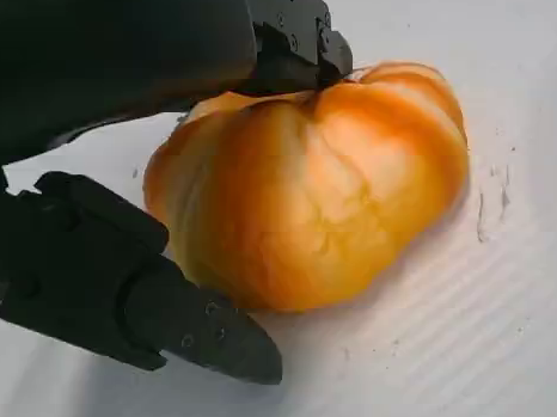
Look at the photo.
Kindly provide the distance between point (459,356) and point (479,366). Answer in mm. Answer in JSON. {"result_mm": 5}
Has point (340,399) got more than 63 millimeters of space between it and the camera? Answer in JSON. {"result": true}
How far is point (340,399) located from point (53,387)? Answer in mm. Answer in JSON. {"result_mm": 101}
Which is the far one, point (479,366) or point (53,387)? Answer in JSON. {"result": "point (53,387)"}
Determine whether point (459,356) is located at a distance greater than 200 millimeters from the camera. Answer in JSON. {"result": false}
